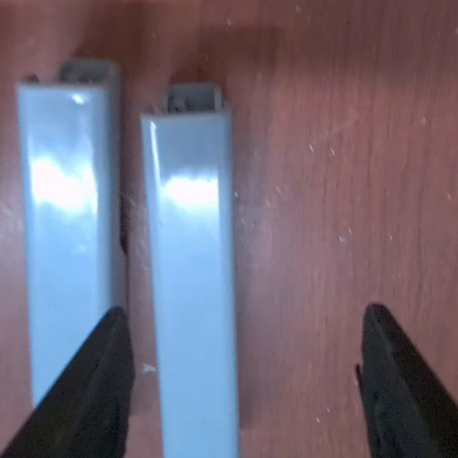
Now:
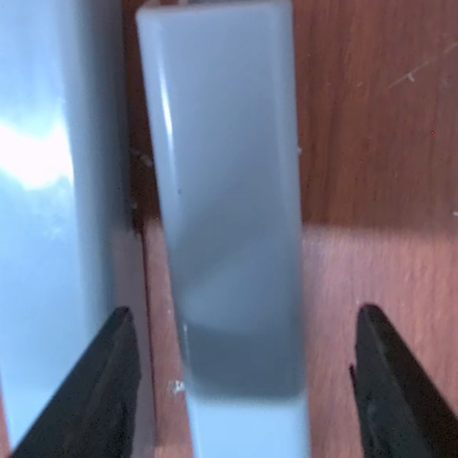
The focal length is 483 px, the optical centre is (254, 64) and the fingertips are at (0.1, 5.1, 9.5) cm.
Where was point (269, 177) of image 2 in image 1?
[215, 216]
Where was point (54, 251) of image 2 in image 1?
[78, 262]
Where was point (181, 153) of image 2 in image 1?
[164, 204]
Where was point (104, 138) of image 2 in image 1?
[113, 189]
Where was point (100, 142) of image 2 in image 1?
[111, 191]
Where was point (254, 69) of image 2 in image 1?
[209, 155]
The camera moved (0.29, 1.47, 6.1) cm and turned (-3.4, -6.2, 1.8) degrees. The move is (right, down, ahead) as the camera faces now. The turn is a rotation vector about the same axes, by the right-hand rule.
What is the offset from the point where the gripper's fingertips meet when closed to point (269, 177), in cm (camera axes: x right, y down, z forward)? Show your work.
Match in image 1: (215, 216)
Lens distortion: small
Corrected for the turn = (215, 216) rotated by (3.4, 6.2, -1.8) degrees = (272, 185)
Disparity in y = 185 − 177 = 8 px, too small to triangulate
Estimated depth ≈ 8.8 cm
Right of the camera ≈ 0.3 cm
Down from the camera ≈ 1.9 cm
Offset = (right, down, depth) − fingertips = (0.3, 1.9, 8.8) − (0.1, 5.1, 9.5) = (0.2, -3.2, -0.7) cm
Between the fingers? no
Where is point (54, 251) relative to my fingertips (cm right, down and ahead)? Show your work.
Match in image 1: (78, 262)
Lens distortion: small
Corrected for the turn = (78, 262) rotated by (3.4, 6.2, -1.8) degrees = (144, 228)
Disparity in x = 144 − 54 = 90 px
Pixels from centre = 144 − 254 = -110 px
Depth = (focal length × move right − pixels from centre × move ahead) ÷ disparity = (483 × 0.29 − (-110) × 6.1) ÷ 90 = (140.07 − (-671)) ÷ 90 = 811.07 ÷ 90 = 9.0 cm
Right of the camera ≈ -3.7 cm
Down from the camera ≈ 3.3 cm
Offset = (right, down, depth) − fingertips = (-3.7, 3.3, 9.0) − (0.1, 5.1, 9.5) = (-3.8, -1.8, -0.5) cm
Between the fingers? no
